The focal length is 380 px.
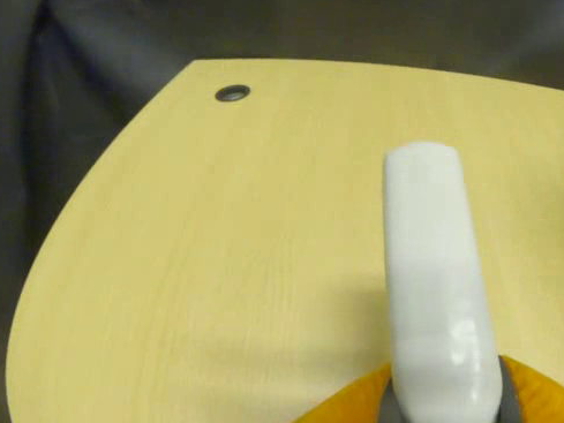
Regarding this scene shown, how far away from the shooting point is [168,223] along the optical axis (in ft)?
1.188

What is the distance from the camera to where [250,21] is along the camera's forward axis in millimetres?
584

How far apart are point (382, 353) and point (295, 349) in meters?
0.062

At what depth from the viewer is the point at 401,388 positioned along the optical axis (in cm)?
10.3

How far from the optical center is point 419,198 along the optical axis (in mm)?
133

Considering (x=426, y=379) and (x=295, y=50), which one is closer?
(x=426, y=379)

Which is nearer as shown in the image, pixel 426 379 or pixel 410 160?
pixel 426 379

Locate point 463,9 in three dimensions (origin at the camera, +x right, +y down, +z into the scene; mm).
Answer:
(259, -382, 468)

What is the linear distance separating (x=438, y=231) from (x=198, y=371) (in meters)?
0.218

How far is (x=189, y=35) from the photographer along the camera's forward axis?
2.030ft

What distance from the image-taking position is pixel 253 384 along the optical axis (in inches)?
9.32

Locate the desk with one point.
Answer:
(192, 262)

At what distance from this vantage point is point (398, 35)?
537 millimetres

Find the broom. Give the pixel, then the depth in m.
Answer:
(436, 273), 0.114 m

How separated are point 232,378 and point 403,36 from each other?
0.596m

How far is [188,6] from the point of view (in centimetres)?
57.2

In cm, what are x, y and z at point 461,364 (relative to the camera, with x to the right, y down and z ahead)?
(5.1, 5.6, 9.6)

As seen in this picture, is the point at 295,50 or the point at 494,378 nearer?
the point at 494,378

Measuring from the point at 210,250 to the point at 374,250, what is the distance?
0.146 meters
